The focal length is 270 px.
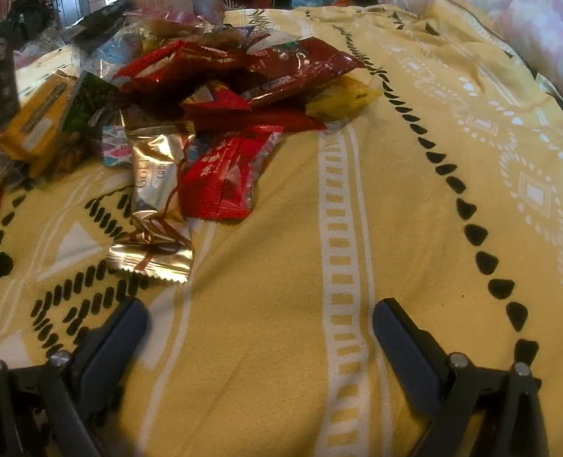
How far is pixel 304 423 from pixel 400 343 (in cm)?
4.2

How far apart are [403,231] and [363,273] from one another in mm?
35

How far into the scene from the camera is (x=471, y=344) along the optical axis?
0.085 metres

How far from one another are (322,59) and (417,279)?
0.556 ft

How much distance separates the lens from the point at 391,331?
86mm

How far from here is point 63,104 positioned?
147 millimetres

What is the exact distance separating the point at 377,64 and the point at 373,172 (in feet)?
0.898

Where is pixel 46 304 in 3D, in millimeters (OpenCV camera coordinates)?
(-107, 36, 85)

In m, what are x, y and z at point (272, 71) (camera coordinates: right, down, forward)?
(-0.004, -0.118, 0.178)

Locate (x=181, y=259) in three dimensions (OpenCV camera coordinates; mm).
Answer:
(-43, 14, 111)

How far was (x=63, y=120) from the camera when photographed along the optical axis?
5.45 inches

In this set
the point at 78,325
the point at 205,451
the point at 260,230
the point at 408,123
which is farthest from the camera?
the point at 408,123

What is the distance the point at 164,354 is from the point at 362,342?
0.240 feet

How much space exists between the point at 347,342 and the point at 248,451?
5.3 centimetres

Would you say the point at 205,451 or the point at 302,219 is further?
the point at 302,219

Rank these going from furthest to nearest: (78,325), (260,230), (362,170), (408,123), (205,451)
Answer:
(408,123), (362,170), (260,230), (78,325), (205,451)

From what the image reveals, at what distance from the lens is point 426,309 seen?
3.88 inches

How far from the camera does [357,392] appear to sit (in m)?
0.079

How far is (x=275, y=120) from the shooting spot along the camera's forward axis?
0.177 meters

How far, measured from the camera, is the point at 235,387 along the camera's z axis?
7.8cm

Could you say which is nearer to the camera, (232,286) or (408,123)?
(232,286)

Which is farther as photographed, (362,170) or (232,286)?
(362,170)

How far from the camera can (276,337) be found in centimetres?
9.2
